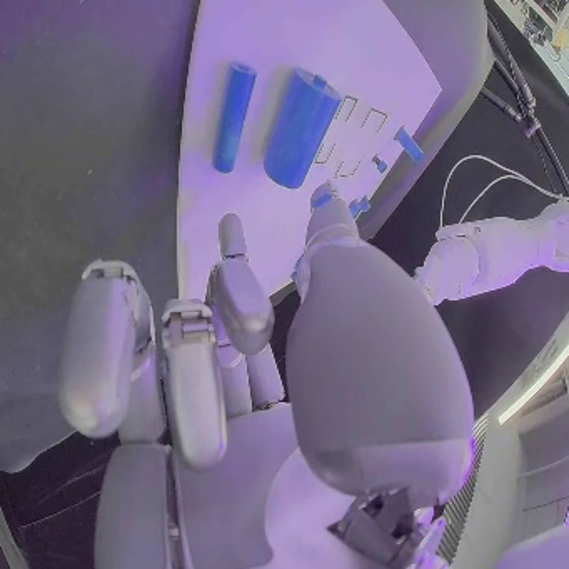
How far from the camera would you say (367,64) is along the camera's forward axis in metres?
0.138

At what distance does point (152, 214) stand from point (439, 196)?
0.831 meters

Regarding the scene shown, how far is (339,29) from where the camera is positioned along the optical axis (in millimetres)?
103

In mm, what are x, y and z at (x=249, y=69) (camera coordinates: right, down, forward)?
(-18, -85, 90)

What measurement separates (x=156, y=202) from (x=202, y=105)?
5.7 cm

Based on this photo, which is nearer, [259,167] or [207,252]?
[259,167]

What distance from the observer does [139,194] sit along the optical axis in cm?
11.1

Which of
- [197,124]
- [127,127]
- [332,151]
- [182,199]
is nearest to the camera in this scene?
[127,127]

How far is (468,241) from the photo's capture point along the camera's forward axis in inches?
12.35

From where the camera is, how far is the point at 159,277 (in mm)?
175

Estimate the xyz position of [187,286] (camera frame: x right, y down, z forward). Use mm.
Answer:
(-96, 2, 211)

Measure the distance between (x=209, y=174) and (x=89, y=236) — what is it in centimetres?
8.1

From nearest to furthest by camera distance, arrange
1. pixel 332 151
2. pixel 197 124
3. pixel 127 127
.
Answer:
pixel 127 127, pixel 197 124, pixel 332 151

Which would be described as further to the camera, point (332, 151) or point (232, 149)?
point (332, 151)

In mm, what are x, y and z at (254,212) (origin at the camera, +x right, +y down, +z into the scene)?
(-27, -52, 198)

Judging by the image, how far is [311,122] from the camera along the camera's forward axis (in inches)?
4.63

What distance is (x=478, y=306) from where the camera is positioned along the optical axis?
2.487ft

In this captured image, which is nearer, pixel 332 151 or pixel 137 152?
pixel 137 152

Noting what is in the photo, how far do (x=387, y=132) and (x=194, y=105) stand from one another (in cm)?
24.4

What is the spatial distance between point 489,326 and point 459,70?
891 mm

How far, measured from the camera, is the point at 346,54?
0.121 m

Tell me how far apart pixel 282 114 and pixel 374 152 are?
0.187m

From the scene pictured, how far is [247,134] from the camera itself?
13.0 centimetres
